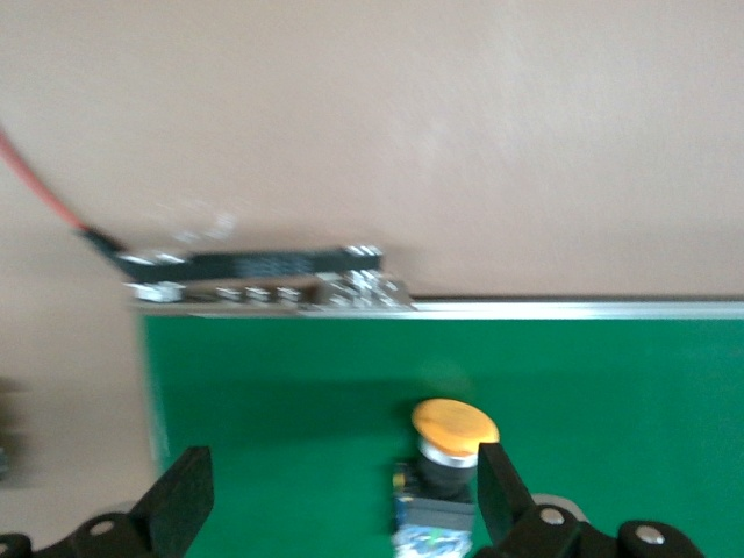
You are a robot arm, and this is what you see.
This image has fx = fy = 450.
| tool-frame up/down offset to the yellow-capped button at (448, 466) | 3.2 centimeters down. |
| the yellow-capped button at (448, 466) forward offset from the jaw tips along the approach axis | 5.4 centimeters. |
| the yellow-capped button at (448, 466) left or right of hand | Right. |
